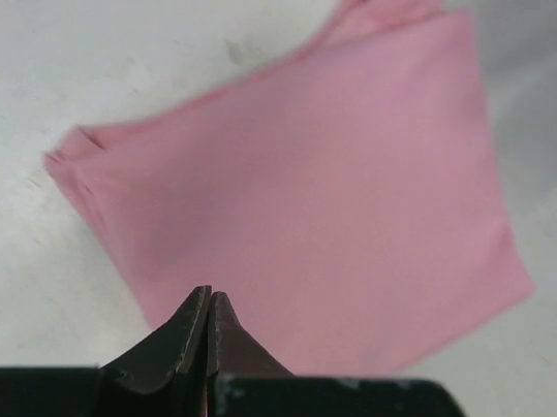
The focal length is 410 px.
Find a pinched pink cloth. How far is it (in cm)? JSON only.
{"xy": [323, 188], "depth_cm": 24.7}
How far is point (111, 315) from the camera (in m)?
0.243
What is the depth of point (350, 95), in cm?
23.5
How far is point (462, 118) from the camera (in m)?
0.252
